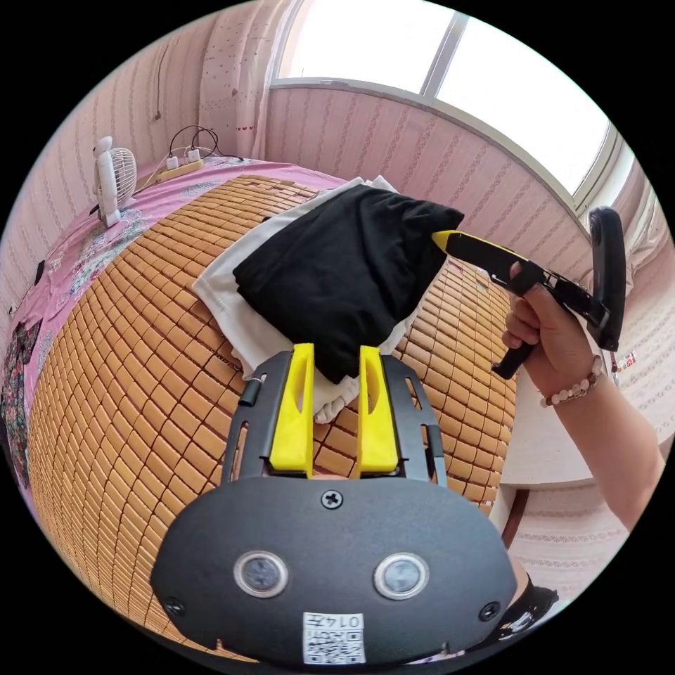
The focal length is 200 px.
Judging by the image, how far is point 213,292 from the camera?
9.11 inches

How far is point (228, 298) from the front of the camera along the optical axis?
0.228 metres
